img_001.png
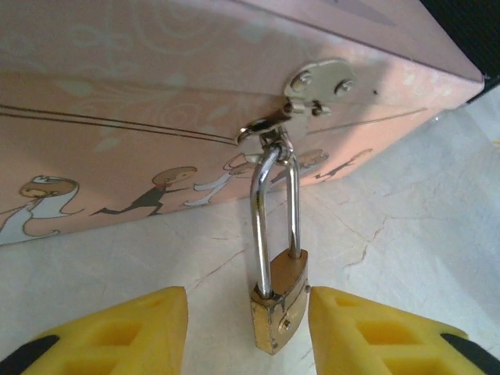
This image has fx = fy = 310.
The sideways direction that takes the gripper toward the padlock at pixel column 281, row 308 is right.
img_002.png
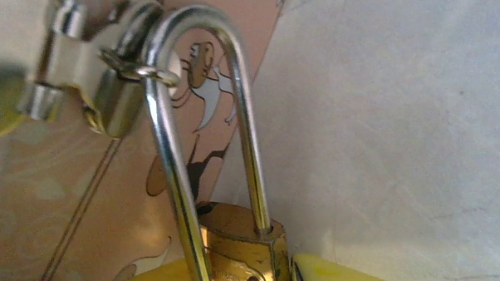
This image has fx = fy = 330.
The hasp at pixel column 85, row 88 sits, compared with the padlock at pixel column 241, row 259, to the left in the photo.
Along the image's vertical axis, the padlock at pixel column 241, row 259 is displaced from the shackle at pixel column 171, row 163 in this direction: down.
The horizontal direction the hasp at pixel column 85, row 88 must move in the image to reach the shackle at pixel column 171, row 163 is right.
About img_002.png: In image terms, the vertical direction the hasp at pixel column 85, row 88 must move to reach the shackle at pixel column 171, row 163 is down.
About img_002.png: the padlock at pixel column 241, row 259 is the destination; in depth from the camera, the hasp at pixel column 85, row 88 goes farther
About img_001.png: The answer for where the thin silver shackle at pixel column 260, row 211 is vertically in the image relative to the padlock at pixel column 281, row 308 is up.
